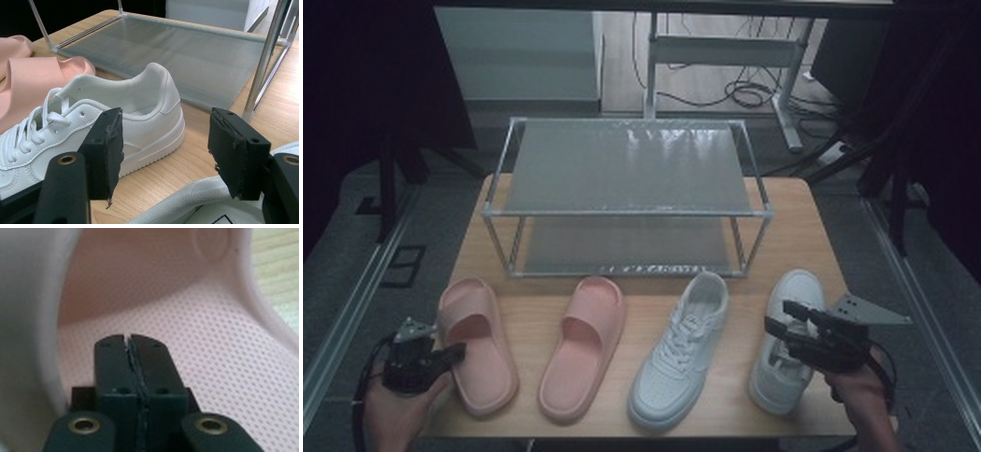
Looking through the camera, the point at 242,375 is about 147 millimetres away.
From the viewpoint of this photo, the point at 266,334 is 167 millimetres away.
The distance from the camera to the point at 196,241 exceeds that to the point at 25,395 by 70 millimetres.
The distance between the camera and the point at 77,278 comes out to 155 millimetres.
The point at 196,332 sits 156 millimetres from the camera.
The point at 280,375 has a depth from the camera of 152 millimetres.
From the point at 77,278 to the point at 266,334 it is 82 millimetres.
